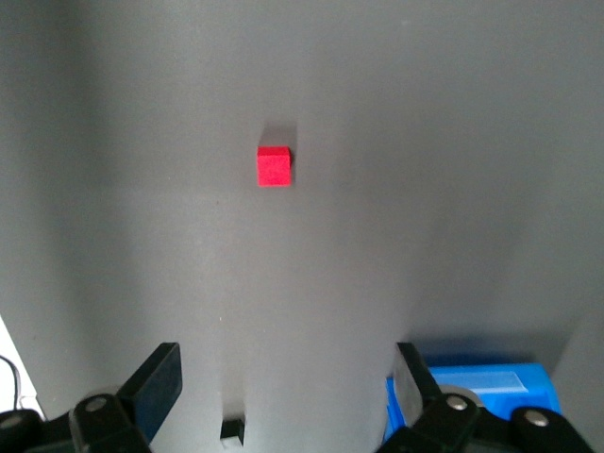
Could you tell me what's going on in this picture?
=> A robot gripper's two black fingers reach over a plain grey surface with a small red cube, a small dark block and a bright blue object on it.
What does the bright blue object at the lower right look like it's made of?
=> Plastic, it seems
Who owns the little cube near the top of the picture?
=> Can't tell from the photo
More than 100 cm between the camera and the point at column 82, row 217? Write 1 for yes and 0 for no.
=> 0
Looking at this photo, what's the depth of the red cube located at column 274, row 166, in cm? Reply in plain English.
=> The distance from the camera to the red cube located at column 274, row 166 comes out to 40.1 cm.
